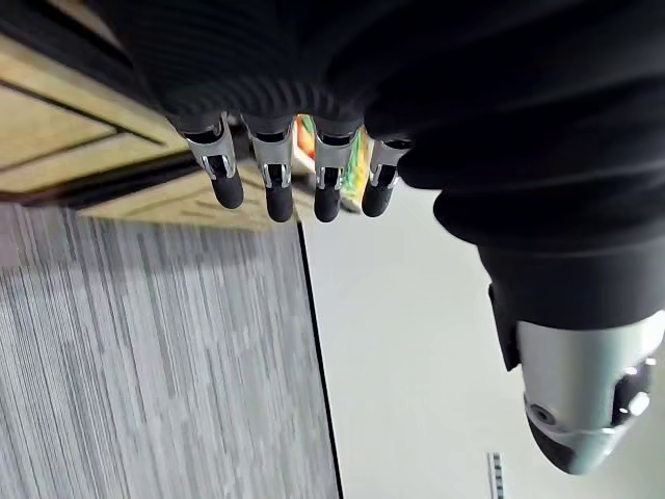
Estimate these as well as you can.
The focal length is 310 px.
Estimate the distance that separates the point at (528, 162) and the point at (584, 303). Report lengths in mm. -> approximately 83 millimetres
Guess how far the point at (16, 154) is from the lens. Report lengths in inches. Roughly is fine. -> approximately 16 inches
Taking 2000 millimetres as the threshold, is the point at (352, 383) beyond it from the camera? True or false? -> true
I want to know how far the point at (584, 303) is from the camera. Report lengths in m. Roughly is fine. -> approximately 0.13 metres
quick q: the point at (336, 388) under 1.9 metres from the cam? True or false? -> false
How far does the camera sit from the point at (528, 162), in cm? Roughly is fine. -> approximately 8 centimetres
